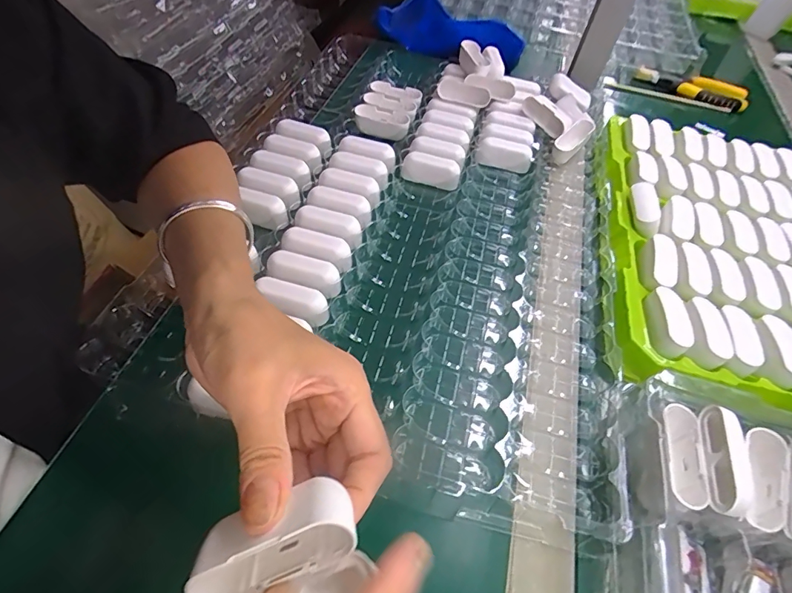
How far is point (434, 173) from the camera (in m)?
0.48
